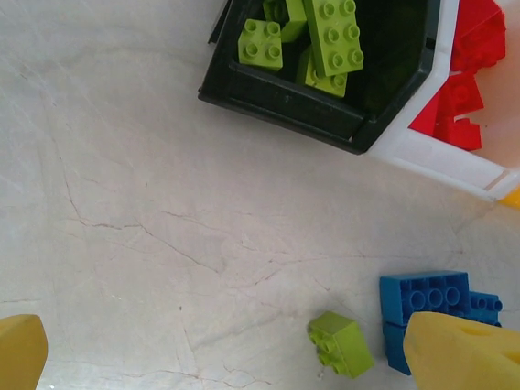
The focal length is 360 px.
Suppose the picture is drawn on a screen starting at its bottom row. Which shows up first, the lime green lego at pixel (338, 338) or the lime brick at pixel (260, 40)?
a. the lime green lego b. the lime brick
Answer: a.
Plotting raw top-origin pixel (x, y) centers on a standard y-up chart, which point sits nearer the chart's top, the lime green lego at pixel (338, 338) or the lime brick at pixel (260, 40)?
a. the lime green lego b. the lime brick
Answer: a.
